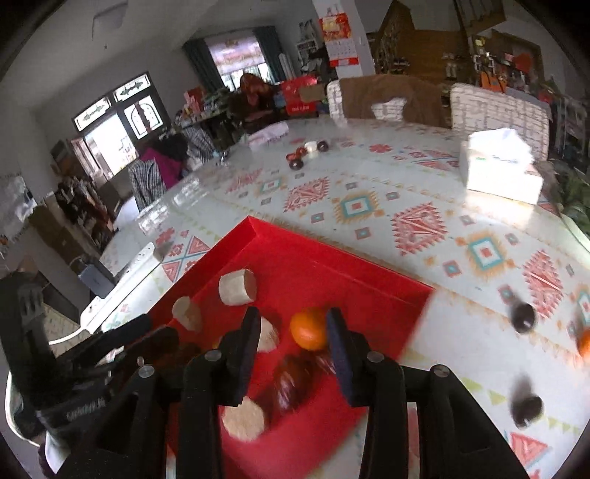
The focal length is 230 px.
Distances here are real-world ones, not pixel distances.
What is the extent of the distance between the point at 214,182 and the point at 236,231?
31.4cm

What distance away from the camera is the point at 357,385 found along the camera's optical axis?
0.066m

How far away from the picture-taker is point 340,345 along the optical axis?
8.5 cm

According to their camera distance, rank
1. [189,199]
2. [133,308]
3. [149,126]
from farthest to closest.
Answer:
1. [149,126]
2. [189,199]
3. [133,308]

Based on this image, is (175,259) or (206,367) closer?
(206,367)

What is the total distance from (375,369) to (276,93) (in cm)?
384.9

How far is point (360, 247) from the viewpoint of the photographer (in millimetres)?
246

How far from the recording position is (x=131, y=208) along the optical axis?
308.5cm

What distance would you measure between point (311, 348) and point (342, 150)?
41.9 cm

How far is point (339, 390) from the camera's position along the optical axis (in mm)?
148

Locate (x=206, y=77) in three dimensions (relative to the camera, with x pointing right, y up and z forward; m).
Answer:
(-1.948, 4.048, 3.719)

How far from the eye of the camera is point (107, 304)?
290 millimetres

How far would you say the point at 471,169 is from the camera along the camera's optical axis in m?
0.228

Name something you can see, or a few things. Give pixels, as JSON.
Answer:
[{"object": "white tissue box", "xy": [499, 170]}]

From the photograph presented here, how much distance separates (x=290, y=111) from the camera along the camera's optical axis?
237.6 cm

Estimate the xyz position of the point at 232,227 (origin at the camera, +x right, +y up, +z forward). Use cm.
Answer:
(-9.3, 4.4, 35.0)

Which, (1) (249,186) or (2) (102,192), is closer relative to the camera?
(1) (249,186)

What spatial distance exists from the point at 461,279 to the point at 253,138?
764 mm
